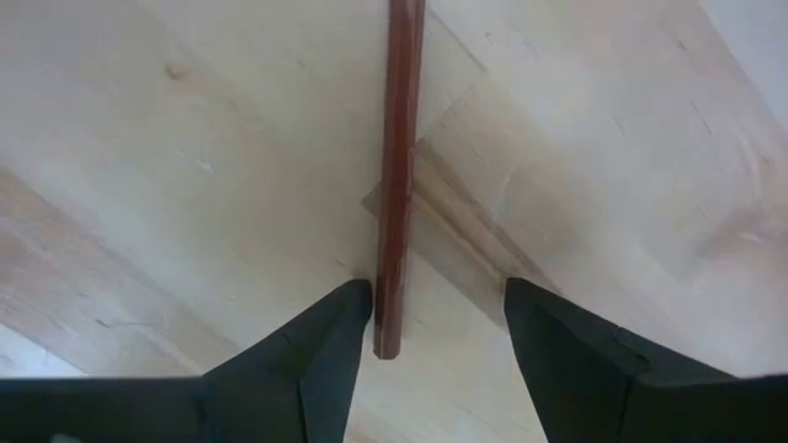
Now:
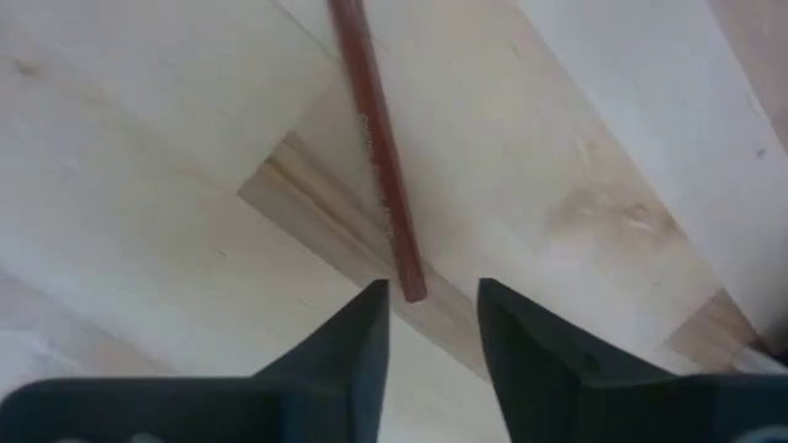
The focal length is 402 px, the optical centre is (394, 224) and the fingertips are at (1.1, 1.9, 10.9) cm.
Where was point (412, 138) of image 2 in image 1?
[551, 147]
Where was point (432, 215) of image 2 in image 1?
[567, 232]
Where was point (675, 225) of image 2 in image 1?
out of view
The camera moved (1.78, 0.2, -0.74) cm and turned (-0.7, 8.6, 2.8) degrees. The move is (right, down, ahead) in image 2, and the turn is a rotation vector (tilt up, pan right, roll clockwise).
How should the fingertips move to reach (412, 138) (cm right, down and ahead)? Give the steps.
Same point in image 1: (551, 147)
Lens distortion: small
Corrected for the turn = (551, 147) rotated by (0.7, -8.6, -2.8) degrees = (481, 140)
Disparity in x = 481 − 412 = 69 px
Pixels from centre = 481 − 394 = 87 px
Depth = (focal length × move right − pixels from centre × move ahead) ÷ disparity = (402 × 1.78 − 87 × (-0.74)) ÷ 69 = (715.56 − (-64.38)) ÷ 69 = 779.94 ÷ 69 = 11.3 cm
Right of the camera = (x − centre x) × depth ÷ focal length = (412 − 394) × 11.3 ÷ 402 = 0.5 cm
Down from the camera = (y − centre y) × depth ÷ focal length = (138 − 224) × 11.3 ÷ 402 = -2.4 cm
Offset = (right, down, depth) − fingertips = (0.5, -2.4, 11.3) − (1.1, 1.9, 10.9) = (-0.6, -4.3, 0.4) cm
Would closing now pinch that exact spot? no
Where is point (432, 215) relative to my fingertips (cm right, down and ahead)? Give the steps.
Same point in image 1: (567, 232)
Lens distortion: small
Corrected for the turn = (567, 232) rotated by (0.7, -8.6, -2.8) degrees = (499, 220)
Disparity in x = 499 − 432 = 67 px
Pixels from centre = 499 − 394 = 105 px
Depth = (focal length × move right − pixels from centre × move ahead) ÷ disparity = (402 × 1.78 − 105 × (-0.74)) ÷ 67 = (715.56 − (-77.7)) ÷ 67 = 793.26 ÷ 67 = 11.8 cm
Right of the camera = (x − centre x) × depth ÷ focal length = (432 − 394) × 11.8 ÷ 402 = 1.1 cm
Down from the camera = (y − centre y) × depth ÷ focal length = (215 − 224) × 11.8 ÷ 402 = -0.3 cm
Offset = (right, down, depth) − fingertips = (1.1, -0.3, 11.8) − (1.1, 1.9, 10.9) = (0.0, -2.2, 0.9) cm
Would closing now pinch that exact spot? no
